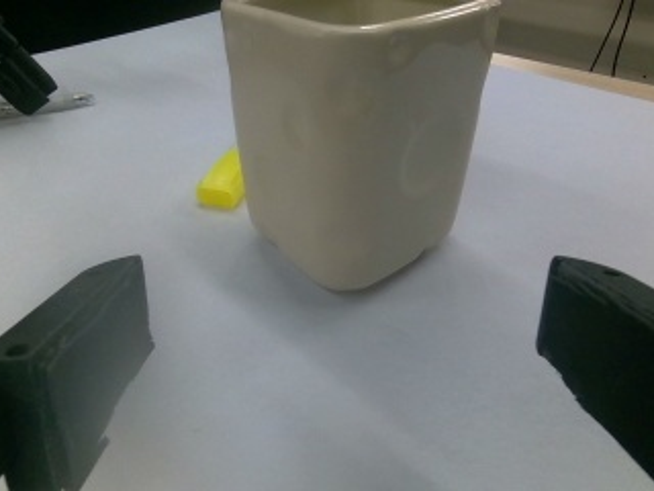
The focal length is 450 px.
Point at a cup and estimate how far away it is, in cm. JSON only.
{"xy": [360, 134], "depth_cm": 13.8}
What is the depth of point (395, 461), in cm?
13.6
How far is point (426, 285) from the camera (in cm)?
19.4
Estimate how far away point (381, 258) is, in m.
0.176
